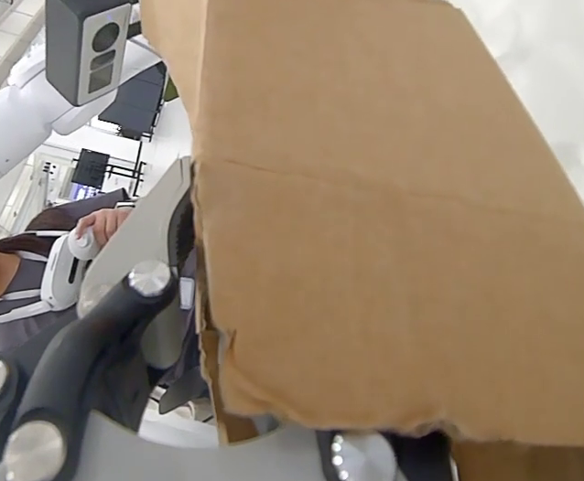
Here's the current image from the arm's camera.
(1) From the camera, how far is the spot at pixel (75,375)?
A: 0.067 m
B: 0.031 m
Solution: A
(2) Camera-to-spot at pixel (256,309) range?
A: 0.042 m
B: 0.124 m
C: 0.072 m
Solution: C
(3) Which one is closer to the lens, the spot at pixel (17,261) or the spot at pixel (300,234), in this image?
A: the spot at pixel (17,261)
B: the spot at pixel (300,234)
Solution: B
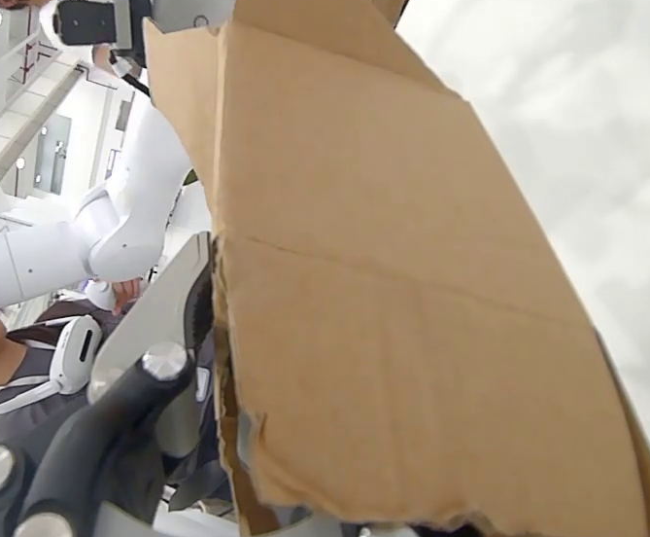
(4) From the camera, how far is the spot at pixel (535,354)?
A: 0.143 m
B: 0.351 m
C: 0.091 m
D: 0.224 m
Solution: C
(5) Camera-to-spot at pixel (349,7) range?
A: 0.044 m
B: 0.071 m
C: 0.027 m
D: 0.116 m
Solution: D
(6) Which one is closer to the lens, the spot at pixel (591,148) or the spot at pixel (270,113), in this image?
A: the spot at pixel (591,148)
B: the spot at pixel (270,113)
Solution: B
